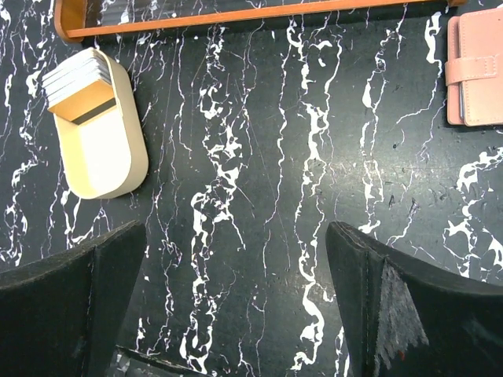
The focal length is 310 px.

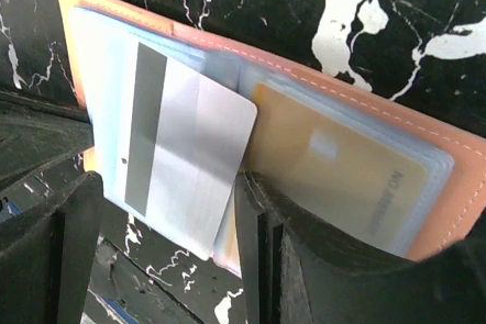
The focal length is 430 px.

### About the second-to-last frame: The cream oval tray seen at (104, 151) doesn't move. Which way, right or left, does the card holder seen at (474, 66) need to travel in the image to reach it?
left

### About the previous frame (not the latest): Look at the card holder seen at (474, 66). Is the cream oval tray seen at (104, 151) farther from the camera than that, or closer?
farther

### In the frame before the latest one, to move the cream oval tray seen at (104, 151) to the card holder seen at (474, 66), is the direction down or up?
up

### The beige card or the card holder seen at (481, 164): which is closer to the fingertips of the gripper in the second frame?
the beige card

